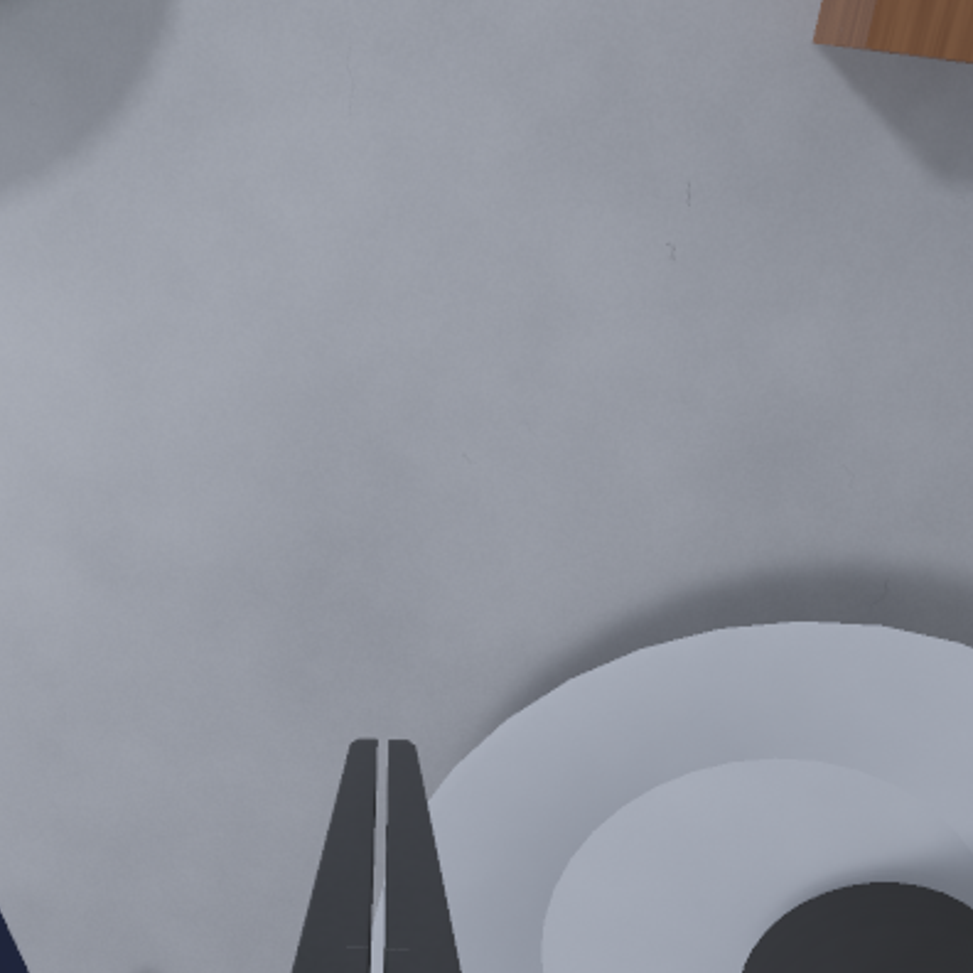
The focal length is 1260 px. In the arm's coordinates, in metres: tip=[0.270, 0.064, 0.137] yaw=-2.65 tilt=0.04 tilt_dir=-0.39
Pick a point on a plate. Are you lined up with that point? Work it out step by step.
Plate: pixel (787, 809)
Spot straight below the gripper: (407, 431)
Gap right in the image ≈ 0.077 m
Gap up in the image ≈ -0.074 m
Image right, in the arm's axes = (cos(yaw), sin(yaw)) = (cos(-2.65), sin(-2.65)) = (-0.882, -0.472)
Image up, in the arm's axes = (-sin(yaw), cos(yaw)) = (0.472, -0.882)
Move = gap right × image right + gap up × image up = 0.077 × (-0.882, -0.472) + (-0.074) × (0.472, -0.882) = (-0.103, 0.029) m
New position = tip + move = (0.270, 0.064) + (-0.103, 0.029) = (0.167, 0.093) m
Length of the move = √((-0.103)² + 0.029²) = 0.107 m
Lined up (within 0.02 m)? 0.107 ≥ 0.02, so no
